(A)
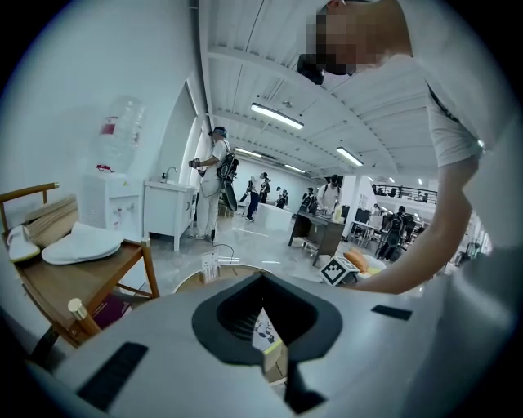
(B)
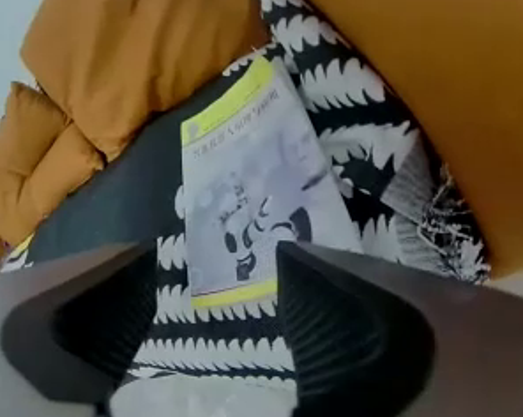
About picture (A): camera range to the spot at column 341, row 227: 6.1 feet
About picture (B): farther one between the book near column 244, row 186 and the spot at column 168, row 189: the spot at column 168, row 189
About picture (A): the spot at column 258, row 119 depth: 10.3 feet
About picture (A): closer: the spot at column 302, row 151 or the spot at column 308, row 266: the spot at column 308, row 266
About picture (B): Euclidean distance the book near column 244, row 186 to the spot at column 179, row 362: 0.8 feet
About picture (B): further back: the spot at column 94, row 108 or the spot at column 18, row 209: the spot at column 18, row 209
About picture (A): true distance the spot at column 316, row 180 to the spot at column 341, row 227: 11.6 feet
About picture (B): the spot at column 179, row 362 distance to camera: 1.1 feet
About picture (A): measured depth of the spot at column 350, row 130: 7.6 feet
